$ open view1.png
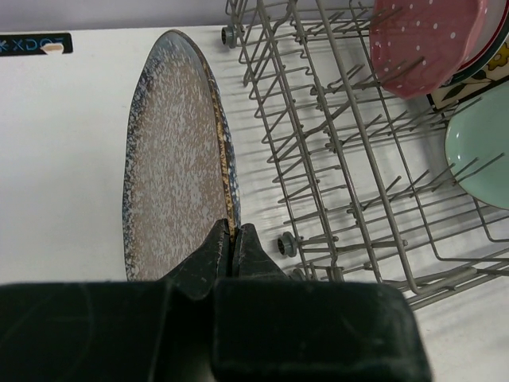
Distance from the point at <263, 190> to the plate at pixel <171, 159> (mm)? 254
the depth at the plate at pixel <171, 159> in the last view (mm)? 221
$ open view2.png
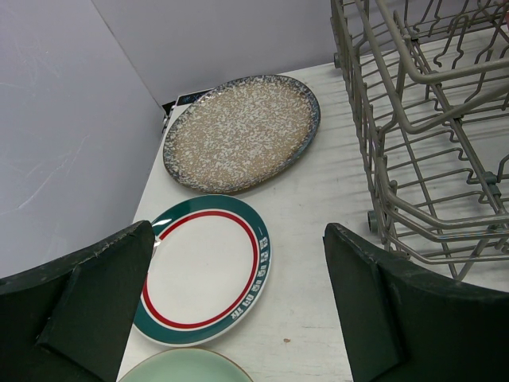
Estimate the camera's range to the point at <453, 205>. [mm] 343
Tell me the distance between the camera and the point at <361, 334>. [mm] 101
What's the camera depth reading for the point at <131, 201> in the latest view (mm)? 553
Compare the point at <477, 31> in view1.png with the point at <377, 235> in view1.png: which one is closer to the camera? point at <477, 31> in view1.png
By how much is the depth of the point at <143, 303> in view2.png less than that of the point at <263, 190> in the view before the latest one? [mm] 80
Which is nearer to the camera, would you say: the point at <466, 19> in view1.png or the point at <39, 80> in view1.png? point at <466, 19> in view1.png
